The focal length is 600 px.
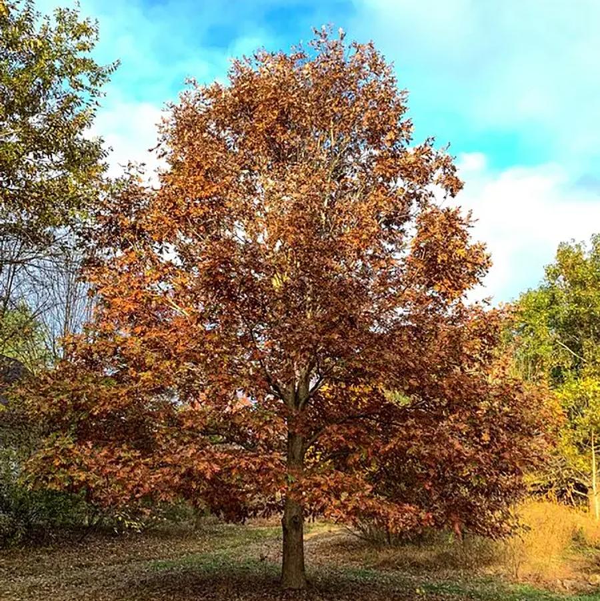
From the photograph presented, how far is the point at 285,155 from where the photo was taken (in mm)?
10117

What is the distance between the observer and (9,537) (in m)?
14.8

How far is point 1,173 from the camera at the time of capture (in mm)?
9703

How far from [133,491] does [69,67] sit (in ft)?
24.2

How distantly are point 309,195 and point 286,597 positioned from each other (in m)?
5.82

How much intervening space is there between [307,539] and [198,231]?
1343cm

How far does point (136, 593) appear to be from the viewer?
30.8ft

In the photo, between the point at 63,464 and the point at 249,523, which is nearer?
the point at 63,464

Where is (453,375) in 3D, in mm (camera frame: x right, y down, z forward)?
(2019, 981, 7883)

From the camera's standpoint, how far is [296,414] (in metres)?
8.11

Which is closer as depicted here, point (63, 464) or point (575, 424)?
point (63, 464)

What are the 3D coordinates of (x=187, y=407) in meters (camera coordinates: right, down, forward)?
(-1.63, 1.55, 8.64)

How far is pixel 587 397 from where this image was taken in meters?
21.2

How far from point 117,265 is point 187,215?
1329 millimetres

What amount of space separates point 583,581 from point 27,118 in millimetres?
13756

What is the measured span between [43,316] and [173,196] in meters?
9.98

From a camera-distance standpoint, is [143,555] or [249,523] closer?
[143,555]

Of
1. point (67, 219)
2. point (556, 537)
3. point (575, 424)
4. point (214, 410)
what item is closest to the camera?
point (214, 410)

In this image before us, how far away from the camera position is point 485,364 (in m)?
8.79

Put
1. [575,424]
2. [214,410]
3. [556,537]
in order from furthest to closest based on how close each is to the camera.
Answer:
[575,424], [556,537], [214,410]

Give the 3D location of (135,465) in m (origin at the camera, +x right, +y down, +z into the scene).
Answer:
(-2.09, 2.09, 7.63)

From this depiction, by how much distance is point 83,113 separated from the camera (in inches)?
420

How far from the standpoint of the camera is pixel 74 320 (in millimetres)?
17531
